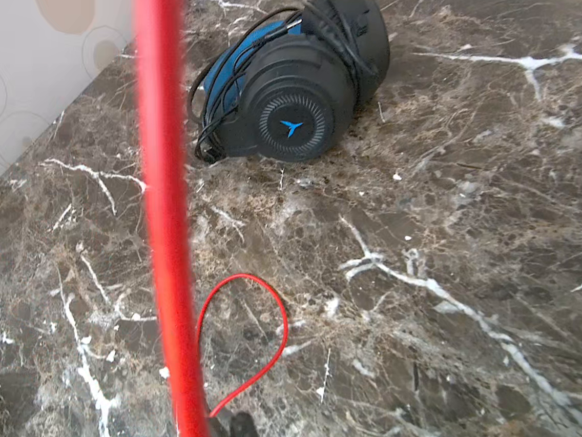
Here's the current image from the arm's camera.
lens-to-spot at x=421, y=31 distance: 41.0 centimetres.
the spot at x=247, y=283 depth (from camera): 29.8 centimetres.
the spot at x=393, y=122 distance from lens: 35.2 centimetres.
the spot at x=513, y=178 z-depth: 29.4 centimetres.
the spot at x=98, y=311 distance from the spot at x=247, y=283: 16.3 centimetres.
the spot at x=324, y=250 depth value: 29.8 centimetres.
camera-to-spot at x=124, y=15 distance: 65.8 centimetres.
